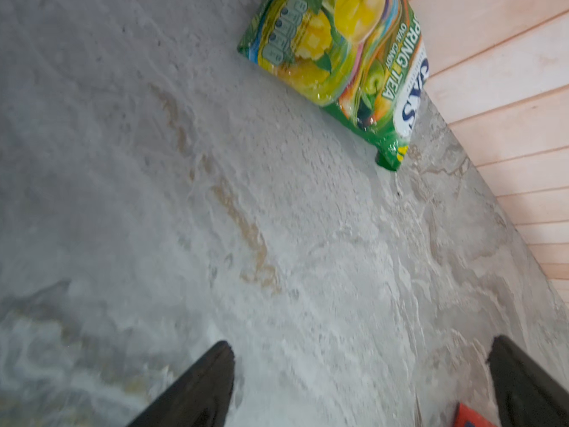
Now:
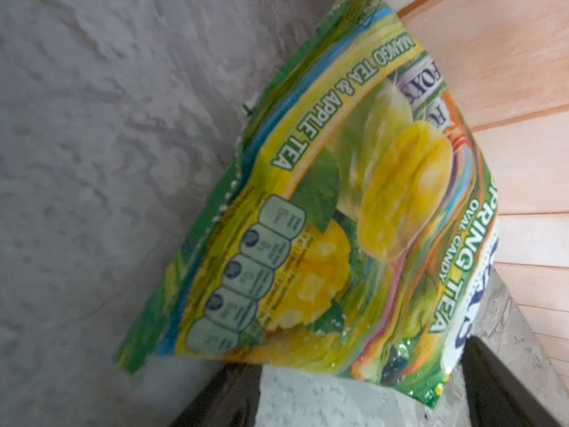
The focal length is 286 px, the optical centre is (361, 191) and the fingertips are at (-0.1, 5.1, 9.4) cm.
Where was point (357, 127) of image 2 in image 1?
out of view
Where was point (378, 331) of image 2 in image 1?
[350, 81]
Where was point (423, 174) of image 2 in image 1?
out of view
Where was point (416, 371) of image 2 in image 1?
[377, 121]
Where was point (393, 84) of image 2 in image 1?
out of view
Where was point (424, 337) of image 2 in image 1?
[379, 98]
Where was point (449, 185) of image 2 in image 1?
[384, 10]
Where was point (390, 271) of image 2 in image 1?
[355, 49]
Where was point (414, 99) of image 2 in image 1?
out of view
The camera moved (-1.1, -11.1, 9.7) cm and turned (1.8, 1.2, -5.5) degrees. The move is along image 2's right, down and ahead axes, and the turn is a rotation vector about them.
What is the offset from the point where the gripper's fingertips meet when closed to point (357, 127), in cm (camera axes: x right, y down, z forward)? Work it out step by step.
In image 1: out of view, so can't triangulate
Depth by eye ≈ 9.1 cm
Right of the camera = (x - centre x) · depth / focal length = (357 - 361) · 9.1 / 286 = -0.1 cm
Down from the camera = (y - centre y) · depth / focal length = (127 - 191) · 9.1 / 286 = -2.0 cm
Offset = (right, down, depth) - fingertips = (-0.1, -2.0, 9.1) - (-0.1, 5.1, 9.4) = (0.0, -7.1, -0.3) cm
Between the fingers? no
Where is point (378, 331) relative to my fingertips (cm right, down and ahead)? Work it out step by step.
In image 1: (350, 81)
Lens distortion: small, but non-square pixels can throw off triangulation
Depth by eye ≈ 10.1 cm
Right of the camera ≈ 0.6 cm
Down from the camera ≈ 4.6 cm
Offset = (right, down, depth) - fingertips = (0.6, 4.6, 10.1) - (-0.1, 5.1, 9.4) = (0.7, -0.5, 0.7) cm
Between the fingers? maybe
